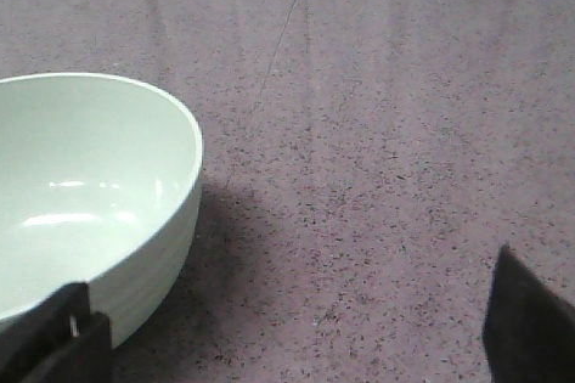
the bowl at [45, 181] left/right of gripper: left
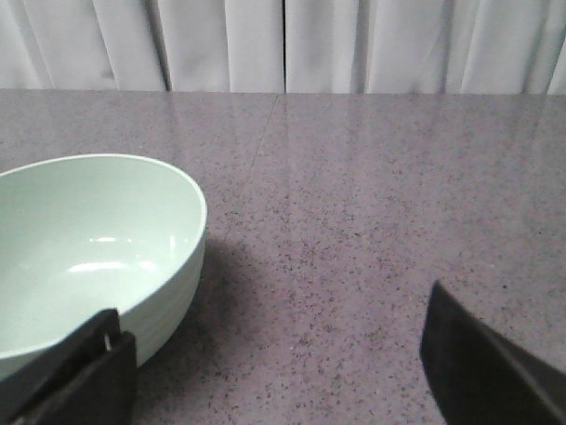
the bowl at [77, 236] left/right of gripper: left
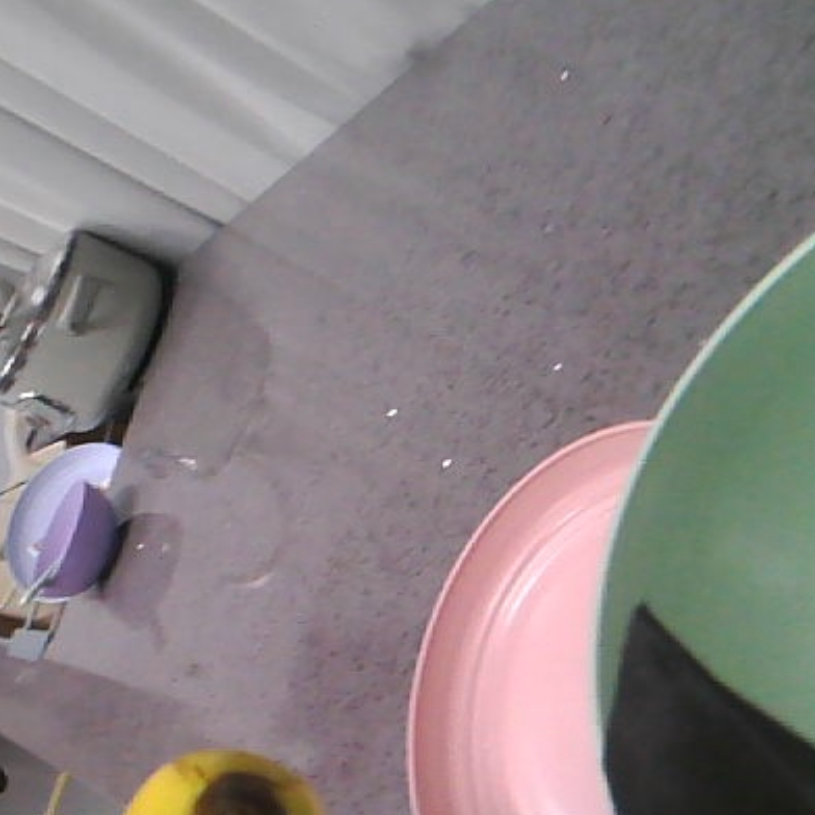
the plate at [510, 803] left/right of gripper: right
